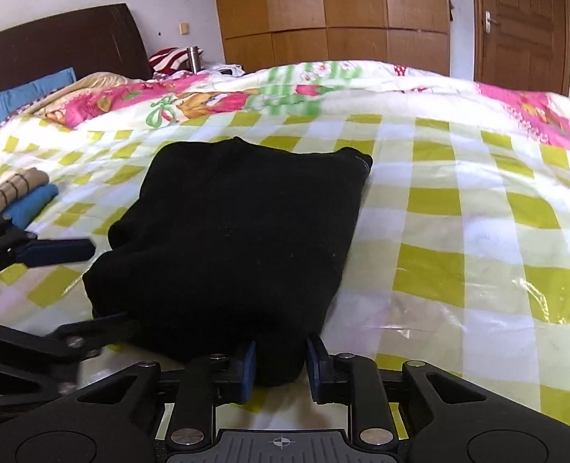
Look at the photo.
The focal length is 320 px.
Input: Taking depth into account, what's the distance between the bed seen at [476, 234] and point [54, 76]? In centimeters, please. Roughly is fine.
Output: 142 centimetres
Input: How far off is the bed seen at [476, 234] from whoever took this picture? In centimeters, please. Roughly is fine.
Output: 25 centimetres
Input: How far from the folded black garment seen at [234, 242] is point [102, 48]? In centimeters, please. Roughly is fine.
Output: 159 centimetres
